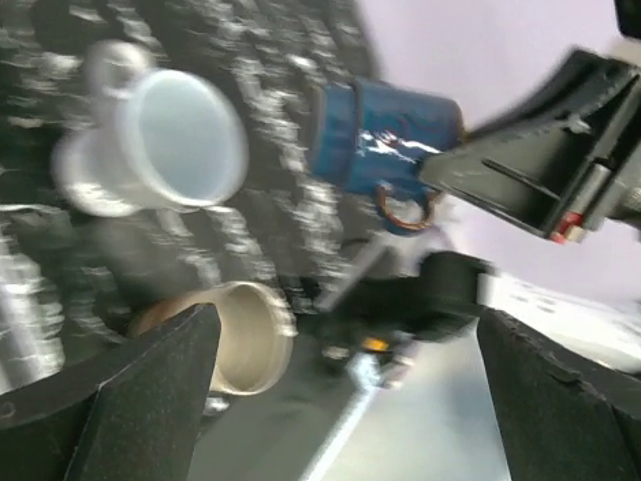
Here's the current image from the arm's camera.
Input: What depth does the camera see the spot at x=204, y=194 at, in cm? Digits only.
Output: 34.9
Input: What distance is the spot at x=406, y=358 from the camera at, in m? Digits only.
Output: 0.668
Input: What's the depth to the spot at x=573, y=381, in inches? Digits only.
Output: 3.4
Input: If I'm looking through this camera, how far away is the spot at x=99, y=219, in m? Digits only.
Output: 0.387
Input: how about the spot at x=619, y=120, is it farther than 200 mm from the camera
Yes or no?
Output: yes
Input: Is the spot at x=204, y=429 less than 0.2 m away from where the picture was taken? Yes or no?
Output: no
